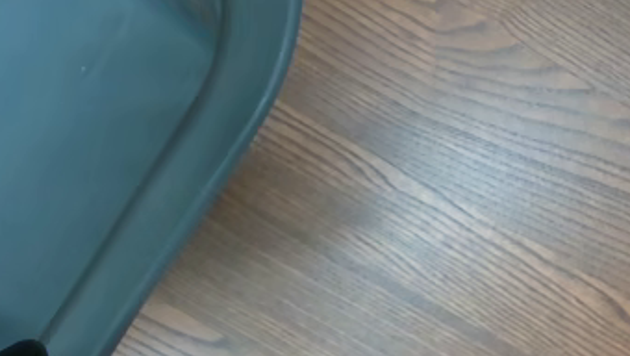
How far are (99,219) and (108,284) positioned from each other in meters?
0.285

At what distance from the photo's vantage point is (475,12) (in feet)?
1.375

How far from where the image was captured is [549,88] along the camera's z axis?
419 mm

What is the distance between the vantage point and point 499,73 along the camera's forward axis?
42.0 centimetres

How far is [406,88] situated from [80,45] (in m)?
0.223

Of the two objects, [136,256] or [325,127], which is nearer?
[136,256]

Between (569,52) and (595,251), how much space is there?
147 mm

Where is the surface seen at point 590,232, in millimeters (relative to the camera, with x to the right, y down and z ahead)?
(202, 40, 423)

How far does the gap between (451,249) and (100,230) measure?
0.794ft

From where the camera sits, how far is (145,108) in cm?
41.9

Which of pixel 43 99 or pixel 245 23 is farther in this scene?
pixel 43 99

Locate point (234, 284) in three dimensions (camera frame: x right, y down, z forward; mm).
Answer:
(-55, 75, 435)

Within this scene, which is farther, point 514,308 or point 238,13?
point 514,308

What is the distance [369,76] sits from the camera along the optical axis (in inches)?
16.69

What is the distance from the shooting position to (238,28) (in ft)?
0.484

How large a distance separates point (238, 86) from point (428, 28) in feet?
0.988

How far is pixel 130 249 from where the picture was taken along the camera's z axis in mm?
153

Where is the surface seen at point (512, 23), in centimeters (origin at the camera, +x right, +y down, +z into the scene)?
(14.2, -11.2, 41.8)

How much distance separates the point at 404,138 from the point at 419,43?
0.068 m

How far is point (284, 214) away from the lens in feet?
1.414

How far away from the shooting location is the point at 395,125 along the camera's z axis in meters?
0.425
